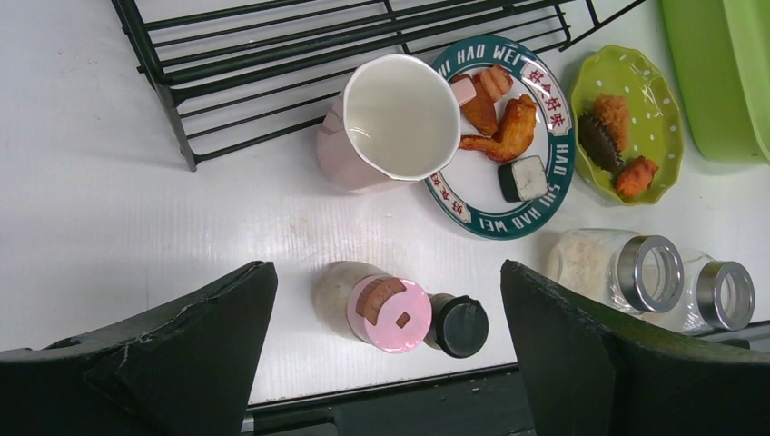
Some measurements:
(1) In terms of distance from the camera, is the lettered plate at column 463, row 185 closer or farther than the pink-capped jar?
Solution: farther
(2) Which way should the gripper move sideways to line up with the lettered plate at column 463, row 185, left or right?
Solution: right
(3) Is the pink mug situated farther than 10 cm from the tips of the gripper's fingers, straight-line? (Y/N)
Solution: Y.
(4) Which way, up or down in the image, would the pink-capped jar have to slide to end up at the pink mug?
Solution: up
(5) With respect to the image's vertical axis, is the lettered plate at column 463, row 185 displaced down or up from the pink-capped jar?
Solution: up
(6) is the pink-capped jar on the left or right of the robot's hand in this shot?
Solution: left
